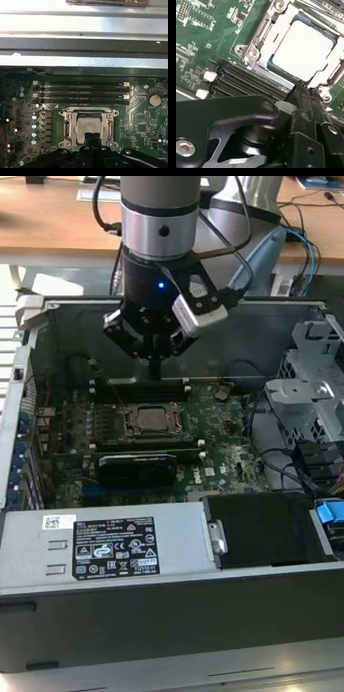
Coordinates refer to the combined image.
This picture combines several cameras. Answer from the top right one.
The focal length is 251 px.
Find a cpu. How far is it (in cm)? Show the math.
Position in the image: (303, 49)
Edges: (282, 39), (325, 65)
Size in the image = sqrt((325 - 282)^2 + (65 - 39)^2) = 50 px
Physical size ≈ 4.3 cm
Depth = focal length * physical size / size in the image = 251 * 4.3 / 50 = 21.6 cm
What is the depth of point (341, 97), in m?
0.244
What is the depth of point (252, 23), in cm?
20.9
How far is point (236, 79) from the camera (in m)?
0.233
